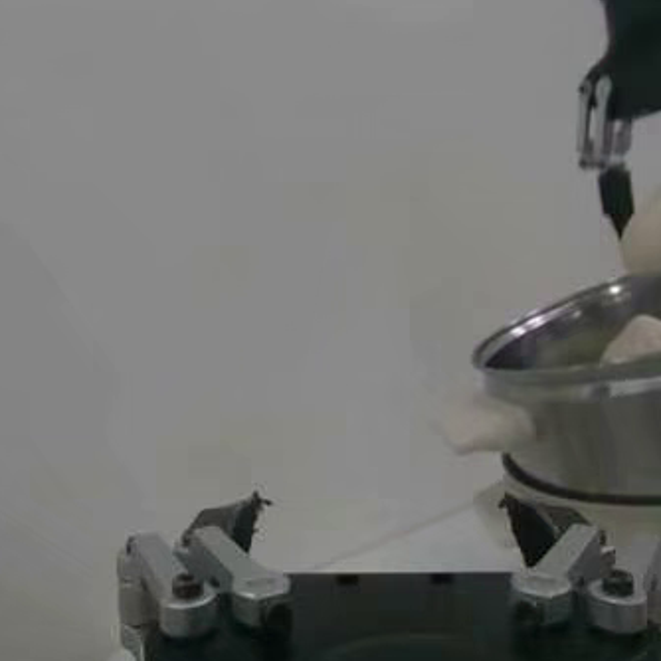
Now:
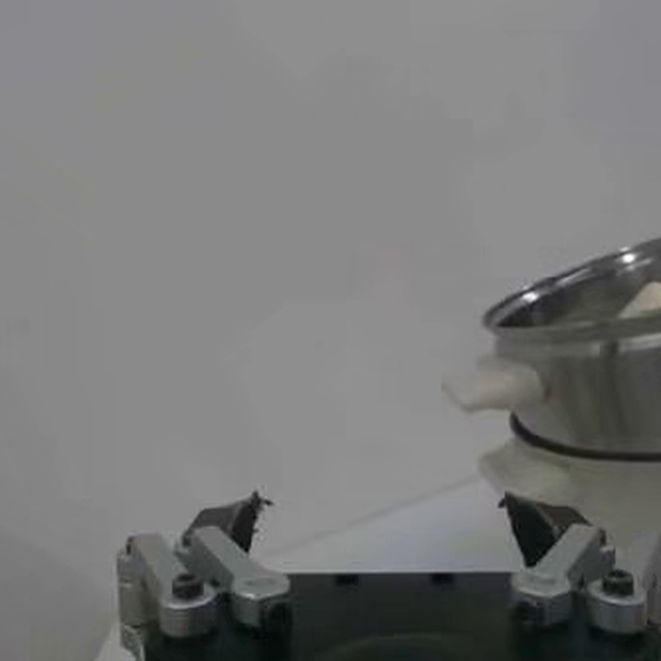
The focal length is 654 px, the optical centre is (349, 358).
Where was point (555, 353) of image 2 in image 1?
[546, 395]
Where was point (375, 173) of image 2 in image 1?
[362, 205]
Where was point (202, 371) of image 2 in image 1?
[192, 405]
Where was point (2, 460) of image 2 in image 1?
out of view
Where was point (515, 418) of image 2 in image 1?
[508, 457]
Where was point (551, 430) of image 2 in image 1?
[544, 471]
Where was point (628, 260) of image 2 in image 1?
[614, 291]
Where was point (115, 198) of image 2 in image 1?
[103, 235]
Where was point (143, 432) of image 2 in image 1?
[133, 468]
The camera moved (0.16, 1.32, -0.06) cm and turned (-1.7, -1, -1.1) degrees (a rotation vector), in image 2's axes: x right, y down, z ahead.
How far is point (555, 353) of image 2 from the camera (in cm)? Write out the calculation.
In image 1: (546, 395)
Lens distortion: small
Corrected for the turn = (546, 395) rotated by (1.7, 1, 1.1) degrees = (558, 380)
Parallax in y = 380 − 353 = 27 px
Pixels from centre = 380 − 358 = 22 px
Depth = (focal length × move down − pixels from centre × move ahead) / parallax = (654 × 1.32 − 22 × (-0.06)) / 27 = (863.28 − (-1.32)) / 27 = 864.6 / 27 = 32.0 cm
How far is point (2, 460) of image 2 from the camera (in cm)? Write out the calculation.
In image 1: out of view, so can't triangulate
Depth ≈ 65.6 cm
